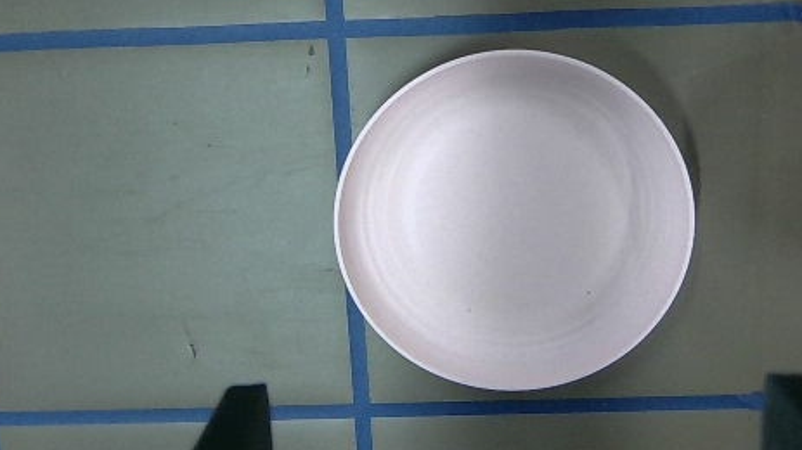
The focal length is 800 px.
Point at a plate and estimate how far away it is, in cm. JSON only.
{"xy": [515, 196], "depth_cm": 46.4}
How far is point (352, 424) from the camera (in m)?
0.505
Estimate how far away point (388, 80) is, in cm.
45.5
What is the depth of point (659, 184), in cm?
44.7
